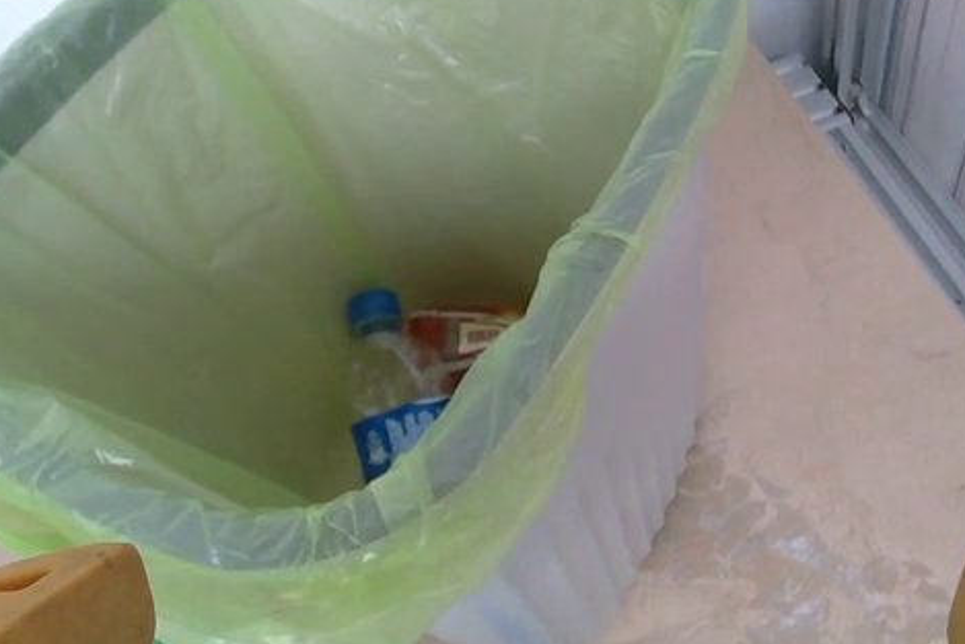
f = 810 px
Which way to the blue cap at (373,309) from the tool tip, left or right? Tell me briefly.
Easy: left.

From the tips of the fingers, how far forward along the approach axis is the bin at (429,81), in inches? Tell me briefly.
Estimated 12.5 in.

What's the distance to the blue-capped bottle at (396,396) from the camera position, in inches? Tell me briefly.
Roughly 17.6 in from the viewpoint.

left/right distance from the fingertips to the blue-capped bottle at (396,396)
[inches] Tell me briefly.
About 3.4 in left.

how much further forward from the jaw tips to the blue cap at (373,309)
[inches] Tell me briefly.
The blue cap at (373,309): 13.5 in.

Should the TCP slide left or right to align with the bin? Tell me briefly.
Left, judging by the image.

